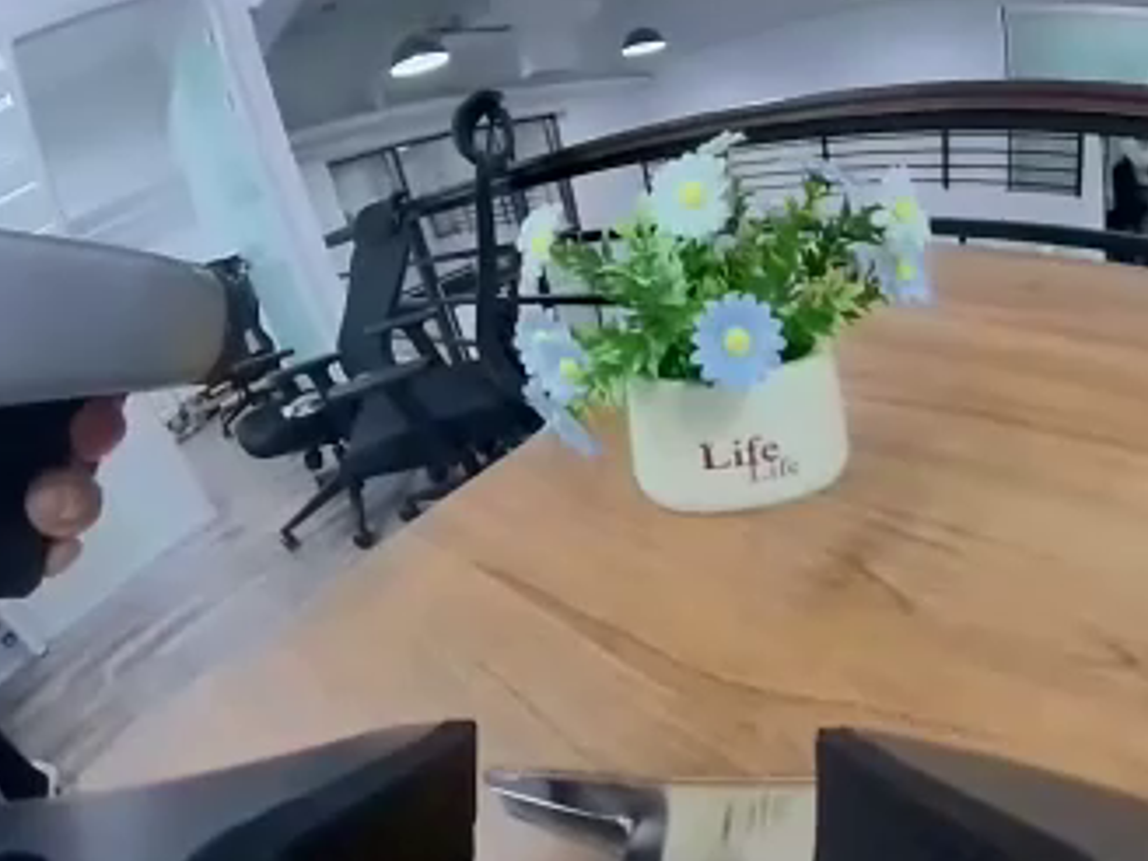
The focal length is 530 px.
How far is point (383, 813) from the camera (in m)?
0.063
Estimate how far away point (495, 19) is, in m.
3.899
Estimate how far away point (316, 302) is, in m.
2.323
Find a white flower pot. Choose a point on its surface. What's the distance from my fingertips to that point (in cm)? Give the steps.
Where the fingertips would meet: pixel (596, 729), depth ≈ 10.7 cm
White flower pot: pixel (736, 435), depth ≈ 25.4 cm
Forward = object depth - fingertip depth = 25.4 - 10.7 = 14.7 cm
Right of the fingertips ≈ 6.0 cm
Down from the fingertips ≈ -7.5 cm
Distance = sqrt(forward^2 + right^2 + down^2) = sqrt(14.7^2 + 6.0^2 + (-7.5)^2) = 17.6 cm
